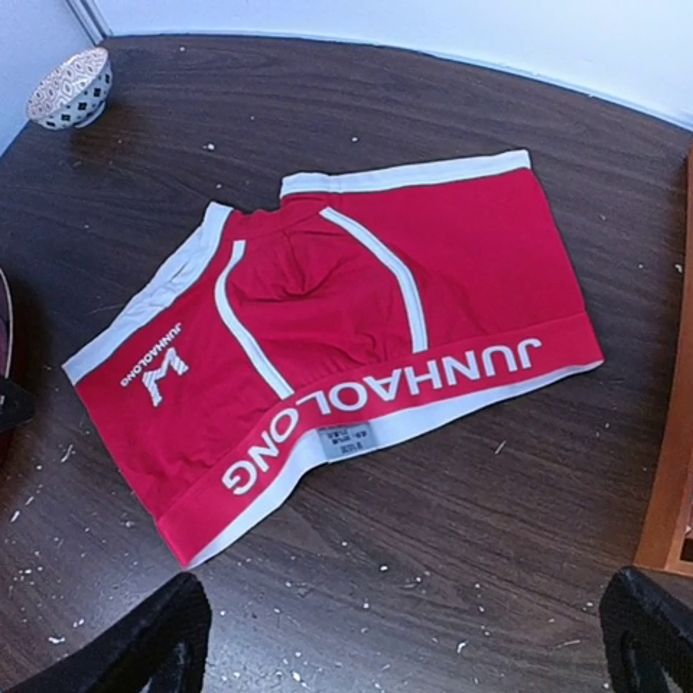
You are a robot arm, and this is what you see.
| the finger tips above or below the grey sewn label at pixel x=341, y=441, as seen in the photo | below |
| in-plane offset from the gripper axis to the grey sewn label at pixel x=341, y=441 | 3.6 cm to the left, then 8.2 cm down |
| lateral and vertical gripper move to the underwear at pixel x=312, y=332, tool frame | 5.8 cm to the left, then 3.4 cm down |
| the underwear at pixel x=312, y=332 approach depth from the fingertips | 23.7 cm |
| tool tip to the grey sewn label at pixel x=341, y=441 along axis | 18.2 cm |
